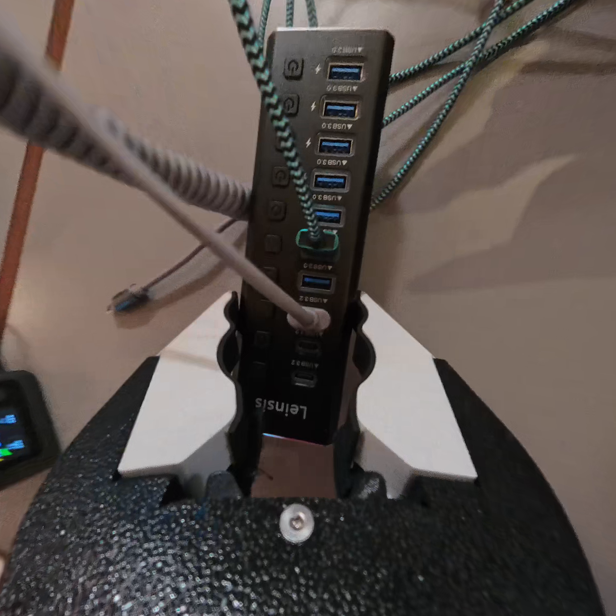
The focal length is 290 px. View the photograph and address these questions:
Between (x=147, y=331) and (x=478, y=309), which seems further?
(x=147, y=331)

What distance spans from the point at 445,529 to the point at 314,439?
78 mm

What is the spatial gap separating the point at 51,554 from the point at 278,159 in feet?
0.421

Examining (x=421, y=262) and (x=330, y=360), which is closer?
(x=330, y=360)

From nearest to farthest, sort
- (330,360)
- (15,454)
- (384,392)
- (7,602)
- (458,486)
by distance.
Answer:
1. (7,602)
2. (458,486)
3. (384,392)
4. (330,360)
5. (15,454)

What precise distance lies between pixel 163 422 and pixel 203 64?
21.8 centimetres

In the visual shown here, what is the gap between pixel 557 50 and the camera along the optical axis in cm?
14.3

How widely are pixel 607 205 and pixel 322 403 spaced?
150mm

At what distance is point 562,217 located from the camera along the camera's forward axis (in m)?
0.139

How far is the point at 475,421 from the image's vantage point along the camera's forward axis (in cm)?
7.3

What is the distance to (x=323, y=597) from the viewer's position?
0.040 m

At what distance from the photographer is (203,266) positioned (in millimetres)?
179

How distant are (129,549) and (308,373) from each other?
83 mm

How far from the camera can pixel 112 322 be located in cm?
19.3

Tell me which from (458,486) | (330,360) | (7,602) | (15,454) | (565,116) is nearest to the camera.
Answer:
(7,602)

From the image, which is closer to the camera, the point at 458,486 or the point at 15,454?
the point at 458,486

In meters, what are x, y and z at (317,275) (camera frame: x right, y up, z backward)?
(0.003, 0.013, -0.118)

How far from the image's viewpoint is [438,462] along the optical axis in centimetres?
6.3

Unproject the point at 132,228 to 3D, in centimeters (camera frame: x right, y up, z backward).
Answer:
(-12.0, 5.3, -19.3)

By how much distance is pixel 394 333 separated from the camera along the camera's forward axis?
10.4cm

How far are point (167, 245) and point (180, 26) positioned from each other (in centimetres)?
14.1

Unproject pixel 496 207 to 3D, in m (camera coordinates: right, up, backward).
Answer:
(0.088, 0.046, -0.145)

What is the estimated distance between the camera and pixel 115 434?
0.064 m
